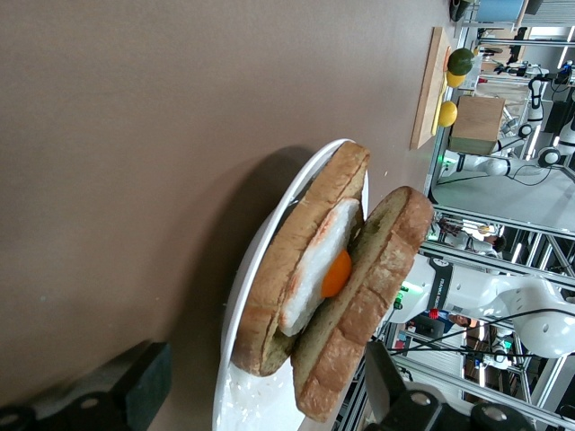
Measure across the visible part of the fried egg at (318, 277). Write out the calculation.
Actual span ≈ 9.4 cm
Endpoints: (286, 334), (359, 209)
Span in the image = √((359 - 286)² + (334 - 209)²) = 145 px
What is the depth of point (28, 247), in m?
0.092
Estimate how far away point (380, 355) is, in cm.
13.6
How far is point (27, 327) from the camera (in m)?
0.096
